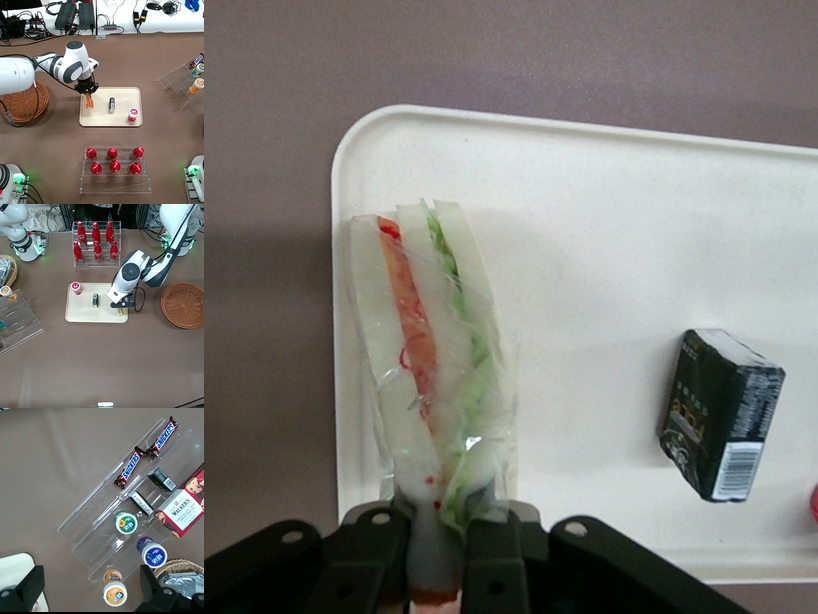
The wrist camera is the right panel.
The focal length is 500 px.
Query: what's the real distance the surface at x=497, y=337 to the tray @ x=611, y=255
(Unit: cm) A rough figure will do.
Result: Roughly 11 centimetres.
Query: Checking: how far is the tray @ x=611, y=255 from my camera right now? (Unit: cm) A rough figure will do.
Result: Roughly 25 centimetres.
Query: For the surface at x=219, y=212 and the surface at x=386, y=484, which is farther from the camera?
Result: The surface at x=219, y=212.
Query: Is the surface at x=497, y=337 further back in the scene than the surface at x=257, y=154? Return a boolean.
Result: False
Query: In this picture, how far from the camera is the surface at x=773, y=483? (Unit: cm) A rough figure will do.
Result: Roughly 31 centimetres.
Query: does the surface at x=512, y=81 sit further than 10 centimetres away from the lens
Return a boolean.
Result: True
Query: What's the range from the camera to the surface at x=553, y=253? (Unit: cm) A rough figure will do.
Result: Roughly 25 centimetres.
